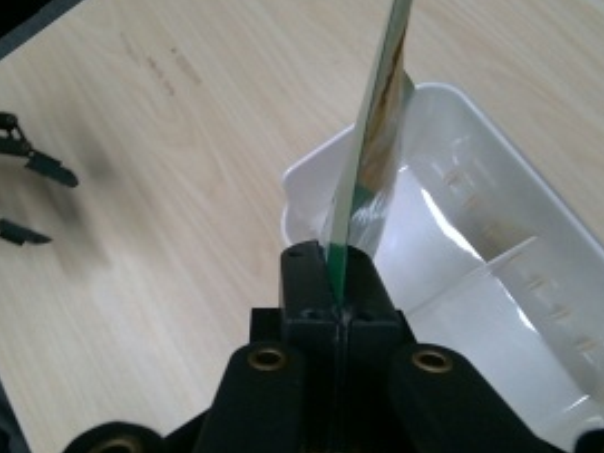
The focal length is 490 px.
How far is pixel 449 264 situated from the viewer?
0.369m

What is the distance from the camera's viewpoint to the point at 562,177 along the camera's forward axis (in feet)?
1.239

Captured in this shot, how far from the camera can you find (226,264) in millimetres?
395

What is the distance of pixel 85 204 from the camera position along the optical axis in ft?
1.408

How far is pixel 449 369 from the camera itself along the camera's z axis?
2.75 inches

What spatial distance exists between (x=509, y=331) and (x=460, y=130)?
0.478ft

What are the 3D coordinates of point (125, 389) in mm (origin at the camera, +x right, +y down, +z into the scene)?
(-143, 132, 380)

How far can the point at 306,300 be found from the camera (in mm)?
86

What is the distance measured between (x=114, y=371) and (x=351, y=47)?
0.341 meters

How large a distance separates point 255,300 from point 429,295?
0.133 m

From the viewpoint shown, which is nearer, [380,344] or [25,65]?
[380,344]

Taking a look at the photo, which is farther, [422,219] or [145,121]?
[145,121]

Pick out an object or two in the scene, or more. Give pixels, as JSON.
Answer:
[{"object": "bag", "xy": [380, 119]}]

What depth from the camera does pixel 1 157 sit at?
45.6cm

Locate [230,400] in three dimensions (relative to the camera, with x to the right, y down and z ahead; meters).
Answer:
(-0.009, 0.022, 0.061)

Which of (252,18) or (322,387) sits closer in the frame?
(322,387)

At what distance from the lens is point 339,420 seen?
0.080m

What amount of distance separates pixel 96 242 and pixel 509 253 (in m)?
0.330
